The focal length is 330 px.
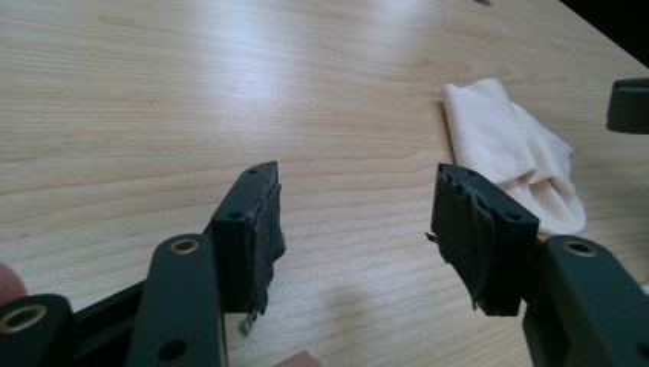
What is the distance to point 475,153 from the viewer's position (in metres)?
0.18

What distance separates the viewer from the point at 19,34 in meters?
0.14

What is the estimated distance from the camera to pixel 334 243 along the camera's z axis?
130mm

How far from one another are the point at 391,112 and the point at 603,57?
417 mm

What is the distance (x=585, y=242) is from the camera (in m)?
0.07

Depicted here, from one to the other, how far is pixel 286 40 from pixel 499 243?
18.3cm

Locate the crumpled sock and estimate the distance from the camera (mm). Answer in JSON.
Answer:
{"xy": [512, 144], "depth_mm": 189}

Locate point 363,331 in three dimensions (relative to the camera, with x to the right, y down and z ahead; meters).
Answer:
(0.013, 0.050, 0.112)

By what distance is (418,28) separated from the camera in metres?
0.29

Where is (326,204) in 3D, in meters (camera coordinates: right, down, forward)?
(0.001, 0.009, 0.140)

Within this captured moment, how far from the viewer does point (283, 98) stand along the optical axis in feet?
0.57

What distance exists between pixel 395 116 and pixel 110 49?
14.9 cm

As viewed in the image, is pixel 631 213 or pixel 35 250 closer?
pixel 35 250

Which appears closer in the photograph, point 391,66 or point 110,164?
point 110,164

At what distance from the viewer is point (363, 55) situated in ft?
0.75

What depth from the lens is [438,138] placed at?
19.6cm

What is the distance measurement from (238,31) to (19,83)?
0.11 m
